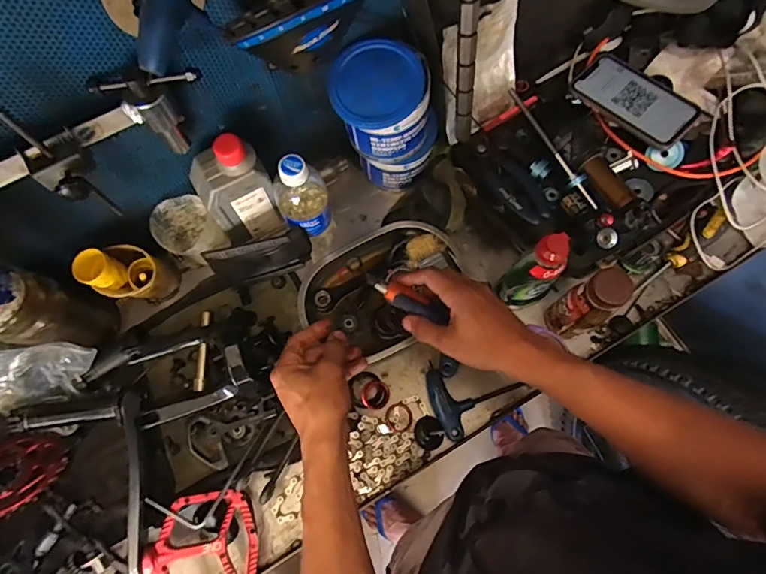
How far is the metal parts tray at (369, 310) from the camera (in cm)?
60.1
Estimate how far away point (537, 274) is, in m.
0.49
